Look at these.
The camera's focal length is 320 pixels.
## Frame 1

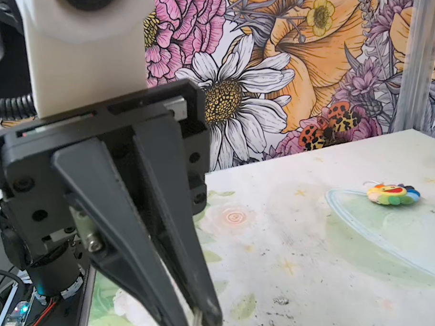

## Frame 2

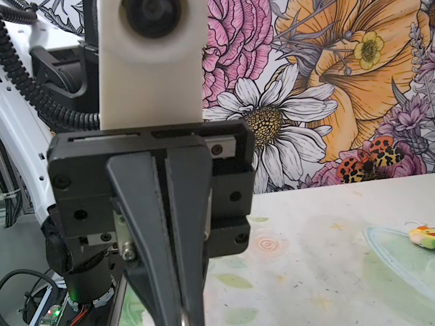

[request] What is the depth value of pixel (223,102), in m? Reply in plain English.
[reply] Maybe 0.700 metres.
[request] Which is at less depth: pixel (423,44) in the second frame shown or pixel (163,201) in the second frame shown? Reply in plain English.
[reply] Looks like pixel (163,201) in the second frame shown.
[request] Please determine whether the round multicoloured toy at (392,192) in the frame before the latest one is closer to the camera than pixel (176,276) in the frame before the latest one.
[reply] no
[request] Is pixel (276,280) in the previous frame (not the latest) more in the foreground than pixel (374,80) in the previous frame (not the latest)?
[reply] yes
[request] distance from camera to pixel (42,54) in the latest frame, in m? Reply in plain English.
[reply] Maybe 0.283 metres.
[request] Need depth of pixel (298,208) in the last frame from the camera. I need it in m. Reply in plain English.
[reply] It's about 0.647 metres away.
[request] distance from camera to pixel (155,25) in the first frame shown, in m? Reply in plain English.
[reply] It's about 0.635 metres away.
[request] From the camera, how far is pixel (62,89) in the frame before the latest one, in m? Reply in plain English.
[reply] The depth is 0.132 metres.
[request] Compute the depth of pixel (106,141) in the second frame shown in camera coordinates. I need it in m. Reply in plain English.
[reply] Roughly 0.143 metres from the viewpoint.
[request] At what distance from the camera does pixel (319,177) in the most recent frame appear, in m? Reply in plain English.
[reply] It's 0.785 metres away.
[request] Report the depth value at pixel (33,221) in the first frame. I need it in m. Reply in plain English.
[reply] Roughly 0.137 metres from the viewpoint.
